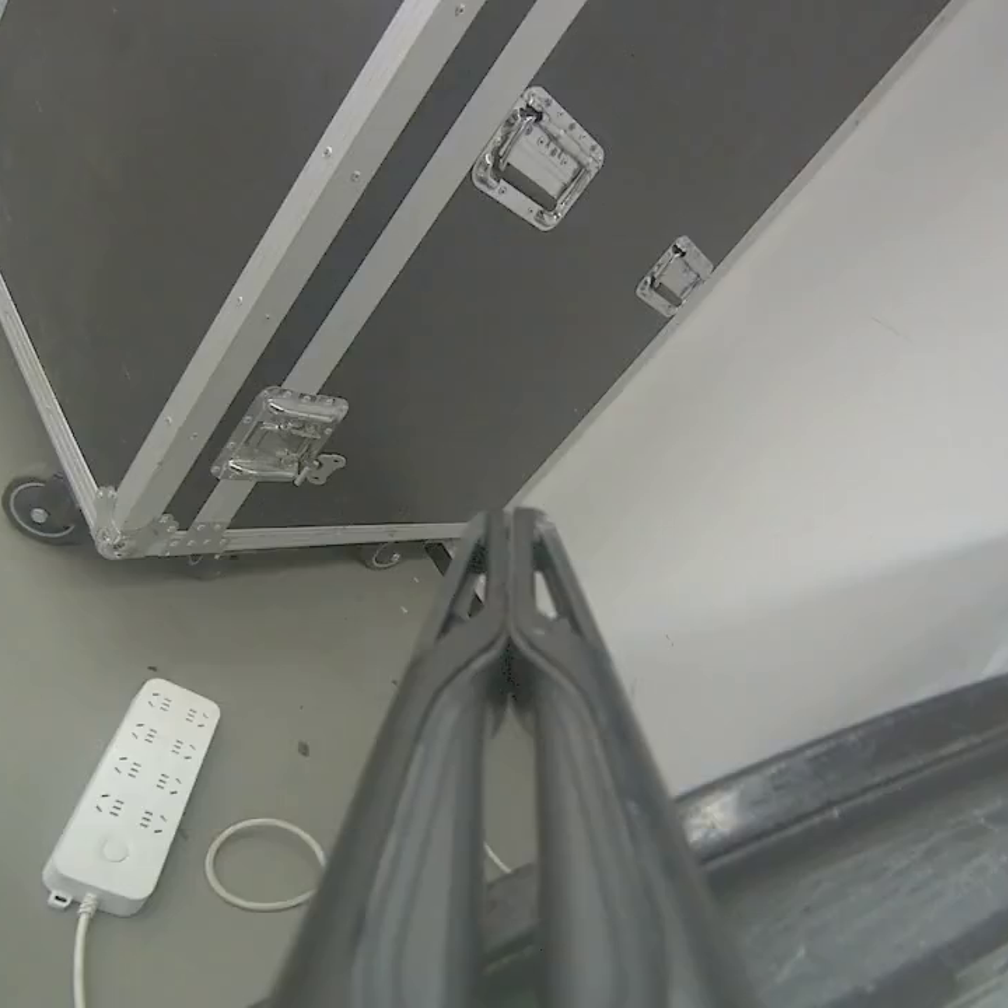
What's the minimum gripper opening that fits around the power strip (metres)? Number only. 0.097
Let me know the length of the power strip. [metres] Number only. 0.263
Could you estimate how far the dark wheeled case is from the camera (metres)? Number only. 0.670
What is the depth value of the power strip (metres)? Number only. 0.700
